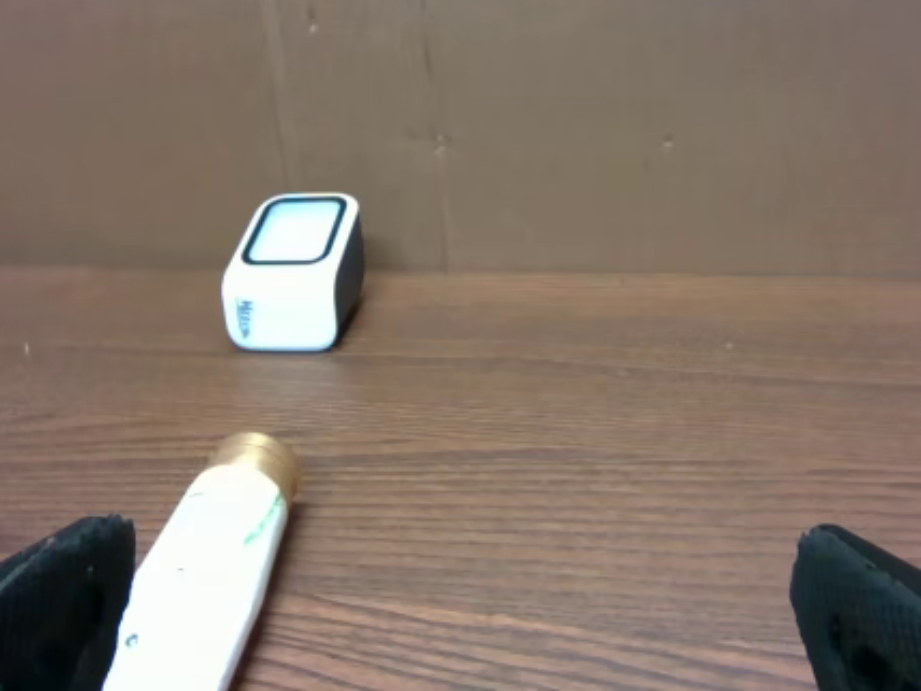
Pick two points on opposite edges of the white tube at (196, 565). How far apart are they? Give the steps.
True span ≈ 5.7 cm
Edges: (149, 551), (266, 587)
Apparent span = √((266 − 149)² + (587 − 551)²) = 122 px
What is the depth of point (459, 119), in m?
0.608
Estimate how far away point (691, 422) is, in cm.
42.4
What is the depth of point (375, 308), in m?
0.602
